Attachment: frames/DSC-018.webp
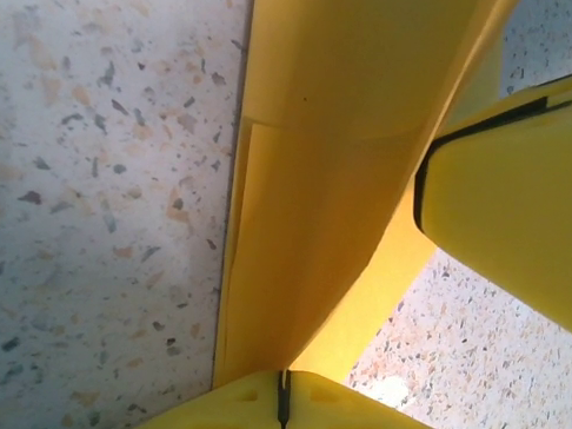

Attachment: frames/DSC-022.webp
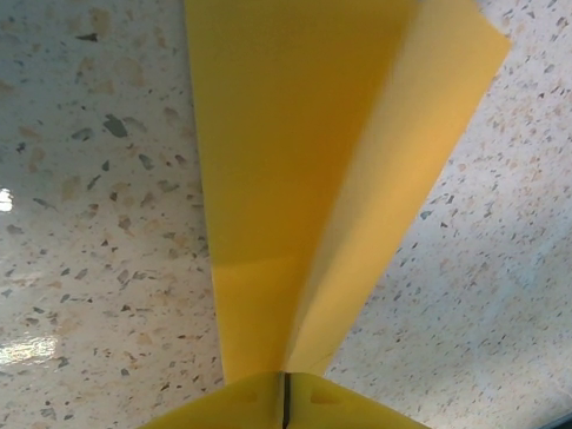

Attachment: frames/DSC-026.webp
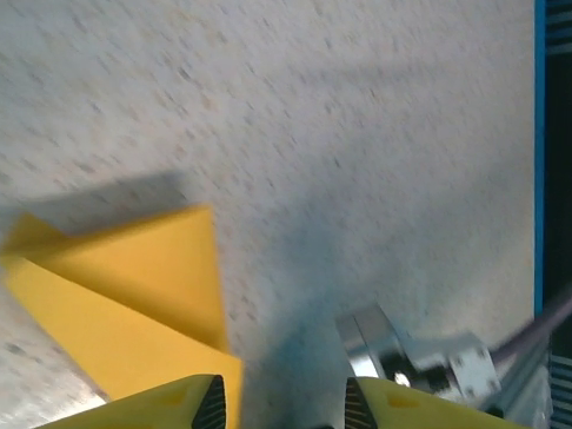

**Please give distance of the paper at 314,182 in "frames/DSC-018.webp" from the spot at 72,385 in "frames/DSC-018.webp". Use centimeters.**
About 5.4 cm, straight-line.

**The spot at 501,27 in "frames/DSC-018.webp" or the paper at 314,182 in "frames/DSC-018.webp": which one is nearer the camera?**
Pretty sure it's the paper at 314,182 in "frames/DSC-018.webp".

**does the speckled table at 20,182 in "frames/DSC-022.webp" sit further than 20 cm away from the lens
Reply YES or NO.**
NO

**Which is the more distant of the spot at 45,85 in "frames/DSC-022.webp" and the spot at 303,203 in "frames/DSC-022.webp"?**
The spot at 303,203 in "frames/DSC-022.webp" sits farther back.

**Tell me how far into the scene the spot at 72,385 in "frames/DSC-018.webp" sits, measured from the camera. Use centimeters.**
I'd say 7.1 cm.

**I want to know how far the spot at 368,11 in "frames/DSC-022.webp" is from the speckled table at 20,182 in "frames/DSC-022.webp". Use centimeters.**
My estimate is 7.6 cm.

